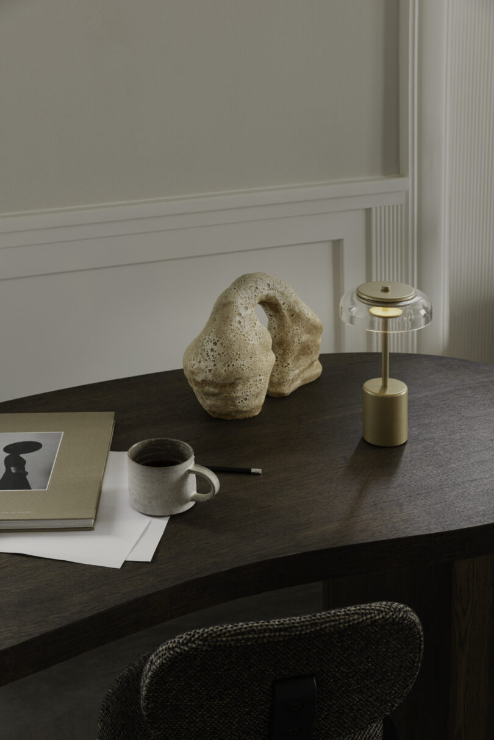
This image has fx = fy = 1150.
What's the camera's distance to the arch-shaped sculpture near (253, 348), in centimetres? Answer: 184.8 centimetres
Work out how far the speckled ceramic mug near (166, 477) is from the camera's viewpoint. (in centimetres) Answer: 160.9 centimetres
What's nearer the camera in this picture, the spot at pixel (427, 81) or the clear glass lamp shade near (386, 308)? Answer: the clear glass lamp shade near (386, 308)
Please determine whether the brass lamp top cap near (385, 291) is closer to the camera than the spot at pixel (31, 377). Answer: yes
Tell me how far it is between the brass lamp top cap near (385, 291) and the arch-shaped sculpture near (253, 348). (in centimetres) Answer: 25.0 centimetres
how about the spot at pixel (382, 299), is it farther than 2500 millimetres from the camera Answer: no
